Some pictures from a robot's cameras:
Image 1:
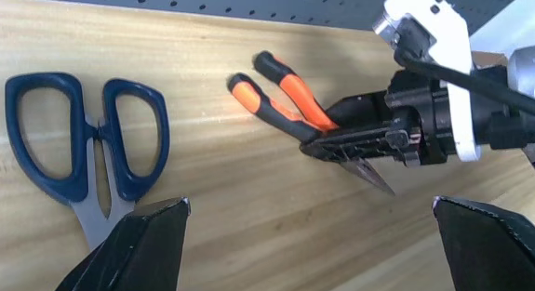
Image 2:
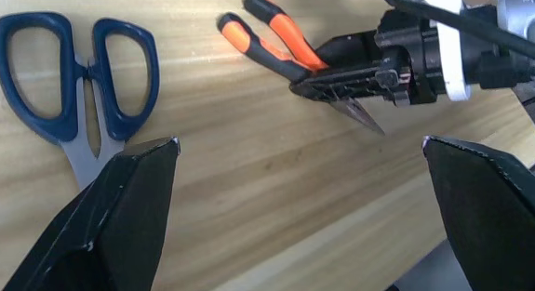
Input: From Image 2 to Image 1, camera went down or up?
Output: up
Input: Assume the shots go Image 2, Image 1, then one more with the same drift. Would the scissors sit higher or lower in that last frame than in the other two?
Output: lower
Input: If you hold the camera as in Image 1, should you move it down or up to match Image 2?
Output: down
